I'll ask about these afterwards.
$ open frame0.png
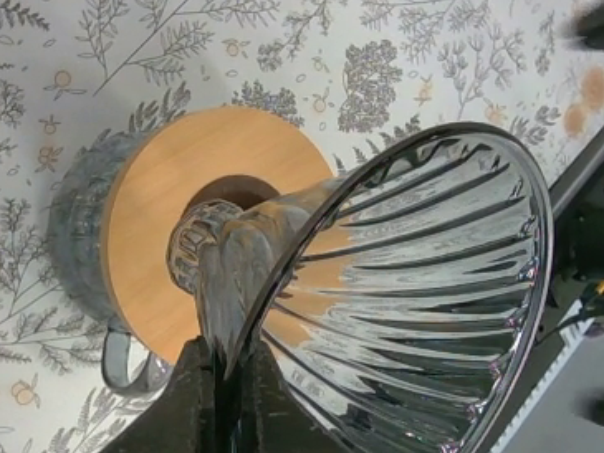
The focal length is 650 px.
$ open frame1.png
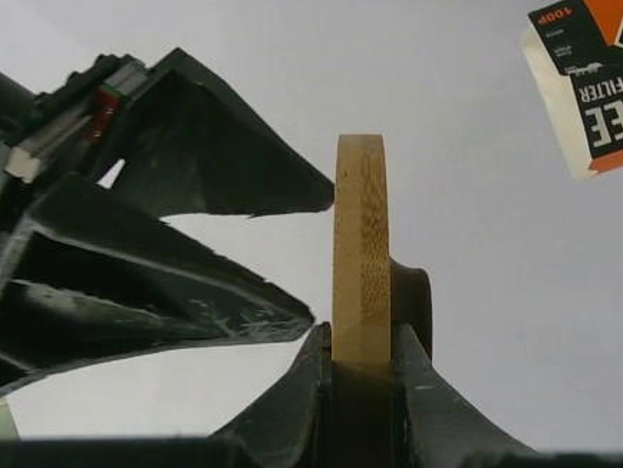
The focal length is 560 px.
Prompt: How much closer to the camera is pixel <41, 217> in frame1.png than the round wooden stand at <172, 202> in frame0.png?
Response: 0.124m

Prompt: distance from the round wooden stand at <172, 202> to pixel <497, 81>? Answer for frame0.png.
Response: 0.358m

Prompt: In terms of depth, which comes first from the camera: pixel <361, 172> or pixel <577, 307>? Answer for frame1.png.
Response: Pixel <361, 172>

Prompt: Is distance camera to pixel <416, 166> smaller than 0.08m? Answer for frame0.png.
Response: No

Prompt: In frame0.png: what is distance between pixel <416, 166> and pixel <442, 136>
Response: 0.016m

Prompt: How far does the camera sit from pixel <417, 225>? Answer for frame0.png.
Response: 0.186m

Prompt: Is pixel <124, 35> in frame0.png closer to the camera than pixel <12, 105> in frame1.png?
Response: No

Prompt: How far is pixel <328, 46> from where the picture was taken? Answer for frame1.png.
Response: 0.735m

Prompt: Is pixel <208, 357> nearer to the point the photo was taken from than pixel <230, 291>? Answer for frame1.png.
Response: No

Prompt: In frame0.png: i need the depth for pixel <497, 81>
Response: 0.540m

